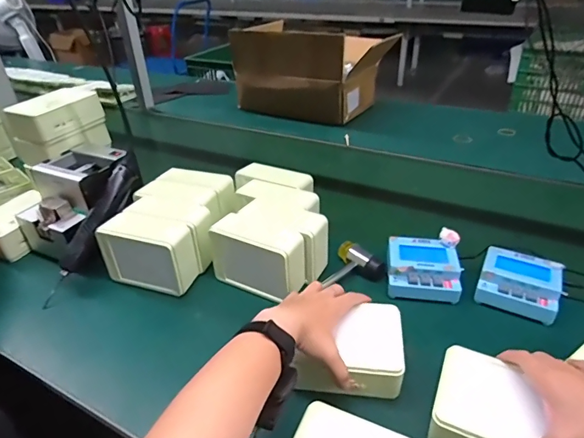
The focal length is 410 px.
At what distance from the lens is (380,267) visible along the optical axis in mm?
633

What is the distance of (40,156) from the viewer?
0.757 meters

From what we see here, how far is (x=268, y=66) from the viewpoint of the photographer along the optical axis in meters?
1.284

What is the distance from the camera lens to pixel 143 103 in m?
1.424

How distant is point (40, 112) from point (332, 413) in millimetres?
702

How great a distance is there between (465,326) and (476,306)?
0.034 meters

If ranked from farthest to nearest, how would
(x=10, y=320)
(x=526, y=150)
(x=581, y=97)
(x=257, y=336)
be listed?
(x=581, y=97) > (x=526, y=150) > (x=10, y=320) > (x=257, y=336)

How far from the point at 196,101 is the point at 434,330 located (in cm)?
118.6

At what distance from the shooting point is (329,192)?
902mm

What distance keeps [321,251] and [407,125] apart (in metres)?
0.650

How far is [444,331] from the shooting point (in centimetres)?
59.0

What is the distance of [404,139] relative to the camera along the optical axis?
1150mm

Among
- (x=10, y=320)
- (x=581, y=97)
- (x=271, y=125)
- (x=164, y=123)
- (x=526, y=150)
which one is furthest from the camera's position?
(x=581, y=97)

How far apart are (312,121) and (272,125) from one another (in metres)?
0.124

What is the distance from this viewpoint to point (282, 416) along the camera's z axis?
472 mm

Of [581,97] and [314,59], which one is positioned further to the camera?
[581,97]

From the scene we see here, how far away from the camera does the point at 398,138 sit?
3.777 ft

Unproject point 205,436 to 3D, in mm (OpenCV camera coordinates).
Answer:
(-70, 174, 327)

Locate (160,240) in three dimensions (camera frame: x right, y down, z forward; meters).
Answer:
(-0.189, 0.030, 0.586)

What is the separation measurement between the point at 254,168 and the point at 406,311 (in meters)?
0.374

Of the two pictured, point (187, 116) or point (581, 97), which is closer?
point (187, 116)

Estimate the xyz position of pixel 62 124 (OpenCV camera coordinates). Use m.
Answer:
(-0.424, -0.174, 0.752)

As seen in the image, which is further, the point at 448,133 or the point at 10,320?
the point at 448,133
